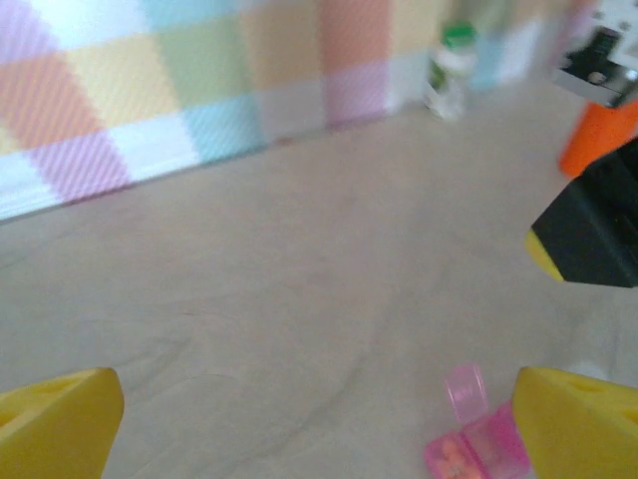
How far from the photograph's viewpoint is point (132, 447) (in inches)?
11.63

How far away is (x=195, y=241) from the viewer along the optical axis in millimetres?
426

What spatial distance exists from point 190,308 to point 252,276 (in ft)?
0.21

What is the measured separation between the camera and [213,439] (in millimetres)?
295

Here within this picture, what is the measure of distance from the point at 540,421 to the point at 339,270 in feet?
1.00

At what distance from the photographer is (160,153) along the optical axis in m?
0.48

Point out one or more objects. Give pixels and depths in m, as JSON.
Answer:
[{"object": "bottle", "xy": [449, 70], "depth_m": 0.478}]

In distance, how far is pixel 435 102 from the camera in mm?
518

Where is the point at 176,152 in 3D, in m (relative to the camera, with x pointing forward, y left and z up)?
(0.490, 0.171, 0.111)

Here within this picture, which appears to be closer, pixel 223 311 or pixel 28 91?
pixel 223 311

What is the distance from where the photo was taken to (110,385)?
8.8cm

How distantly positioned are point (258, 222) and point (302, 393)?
0.644ft

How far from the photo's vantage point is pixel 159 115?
1.479 ft

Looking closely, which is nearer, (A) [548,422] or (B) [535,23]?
(A) [548,422]

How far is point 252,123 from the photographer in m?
0.50

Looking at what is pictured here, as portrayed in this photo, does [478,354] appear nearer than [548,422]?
No

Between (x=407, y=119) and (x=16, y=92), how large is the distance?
0.45 m

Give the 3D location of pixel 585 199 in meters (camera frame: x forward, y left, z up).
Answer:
(0.192, -0.135, 0.021)
